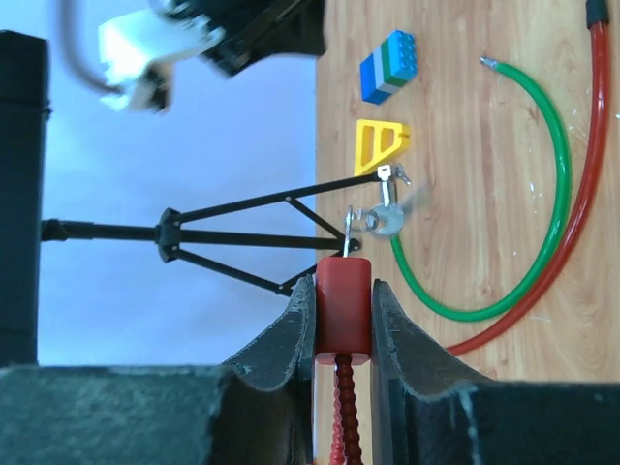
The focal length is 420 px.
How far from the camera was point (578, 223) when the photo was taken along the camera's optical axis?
1.152ft

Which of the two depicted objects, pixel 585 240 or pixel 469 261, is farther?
pixel 469 261

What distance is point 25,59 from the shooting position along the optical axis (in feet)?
1.345

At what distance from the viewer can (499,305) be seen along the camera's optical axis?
42.2cm

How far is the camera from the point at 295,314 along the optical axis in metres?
0.108

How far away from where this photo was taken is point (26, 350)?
0.493 metres

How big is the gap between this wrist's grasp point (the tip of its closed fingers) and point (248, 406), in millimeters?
107

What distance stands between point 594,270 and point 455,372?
350 millimetres

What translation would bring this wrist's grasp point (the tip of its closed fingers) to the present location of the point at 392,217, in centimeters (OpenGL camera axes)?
(10.5, 4.0, -44.3)

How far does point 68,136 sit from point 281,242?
0.394m

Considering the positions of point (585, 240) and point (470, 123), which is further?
point (470, 123)

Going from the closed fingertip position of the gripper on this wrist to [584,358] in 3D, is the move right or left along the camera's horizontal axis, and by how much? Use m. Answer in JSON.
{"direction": "right", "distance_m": 0.230}

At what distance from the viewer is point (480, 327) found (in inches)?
17.78

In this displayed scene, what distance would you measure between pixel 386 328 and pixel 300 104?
2.757 ft

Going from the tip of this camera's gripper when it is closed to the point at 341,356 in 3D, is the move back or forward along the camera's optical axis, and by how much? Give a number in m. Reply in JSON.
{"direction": "back", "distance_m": 0.026}

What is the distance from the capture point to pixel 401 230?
58.8 cm

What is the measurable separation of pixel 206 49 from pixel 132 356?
577mm

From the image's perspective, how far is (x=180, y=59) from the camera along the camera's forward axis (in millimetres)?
274

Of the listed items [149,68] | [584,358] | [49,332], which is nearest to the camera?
[149,68]

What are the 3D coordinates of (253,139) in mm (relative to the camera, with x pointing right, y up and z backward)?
(-109, 183, -837)

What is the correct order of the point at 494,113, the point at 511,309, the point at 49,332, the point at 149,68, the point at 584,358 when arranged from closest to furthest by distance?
the point at 149,68
the point at 584,358
the point at 511,309
the point at 494,113
the point at 49,332

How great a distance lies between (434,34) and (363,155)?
0.673ft

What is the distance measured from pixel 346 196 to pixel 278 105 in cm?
26.4

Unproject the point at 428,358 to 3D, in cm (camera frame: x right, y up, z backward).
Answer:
(2.3, -2.5, -8.0)

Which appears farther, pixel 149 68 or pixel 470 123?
pixel 470 123

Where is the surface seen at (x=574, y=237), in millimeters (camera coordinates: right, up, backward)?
(240, -5, -355)

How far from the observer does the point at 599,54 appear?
1.108ft
